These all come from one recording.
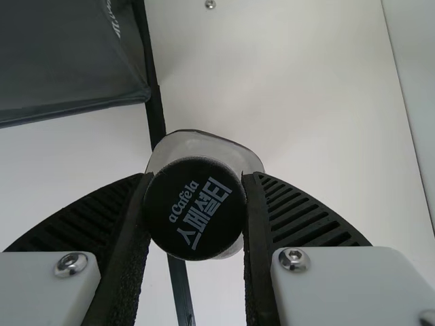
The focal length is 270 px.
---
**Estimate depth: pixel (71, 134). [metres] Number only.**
0.301

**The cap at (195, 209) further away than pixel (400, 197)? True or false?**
False

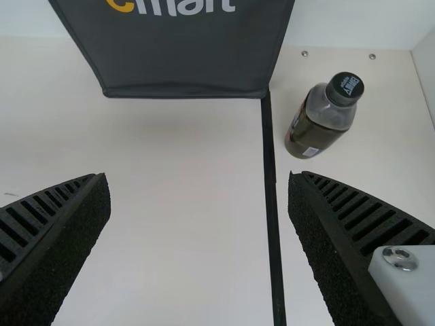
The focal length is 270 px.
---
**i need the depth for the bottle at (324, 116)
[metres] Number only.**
0.335

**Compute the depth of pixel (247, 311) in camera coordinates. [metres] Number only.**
0.367

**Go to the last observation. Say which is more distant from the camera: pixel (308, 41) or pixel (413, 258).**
pixel (308, 41)

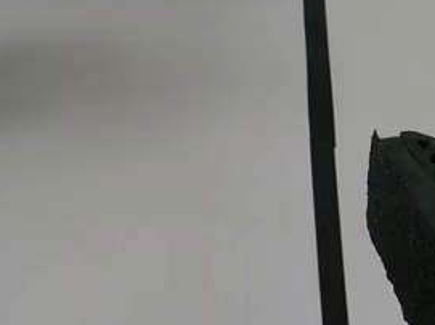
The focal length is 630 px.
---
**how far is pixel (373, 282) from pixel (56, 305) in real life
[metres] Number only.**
0.215

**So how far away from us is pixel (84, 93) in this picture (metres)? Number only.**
0.480

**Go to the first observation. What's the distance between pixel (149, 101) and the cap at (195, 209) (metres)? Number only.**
0.244

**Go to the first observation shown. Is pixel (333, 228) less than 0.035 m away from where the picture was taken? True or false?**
False

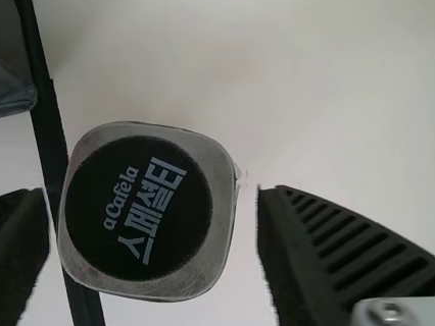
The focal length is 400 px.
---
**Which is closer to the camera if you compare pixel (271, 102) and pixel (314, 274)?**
pixel (314, 274)

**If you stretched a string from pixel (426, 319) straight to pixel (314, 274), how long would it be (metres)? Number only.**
0.022

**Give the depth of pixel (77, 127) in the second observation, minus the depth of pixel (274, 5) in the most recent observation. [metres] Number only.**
0.163

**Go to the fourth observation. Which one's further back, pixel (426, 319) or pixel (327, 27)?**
pixel (327, 27)

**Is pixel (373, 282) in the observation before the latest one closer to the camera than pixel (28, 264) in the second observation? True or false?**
False

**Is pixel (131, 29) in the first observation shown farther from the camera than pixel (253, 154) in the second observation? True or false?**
False

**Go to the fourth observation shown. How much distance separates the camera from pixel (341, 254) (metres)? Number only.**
0.087

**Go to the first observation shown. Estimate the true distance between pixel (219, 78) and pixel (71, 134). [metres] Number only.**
0.183

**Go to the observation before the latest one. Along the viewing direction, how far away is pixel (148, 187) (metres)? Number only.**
0.457

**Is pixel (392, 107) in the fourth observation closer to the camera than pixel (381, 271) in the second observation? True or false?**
False

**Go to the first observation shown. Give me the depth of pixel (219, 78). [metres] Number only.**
0.320

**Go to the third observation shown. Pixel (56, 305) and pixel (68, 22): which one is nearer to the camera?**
pixel (56, 305)

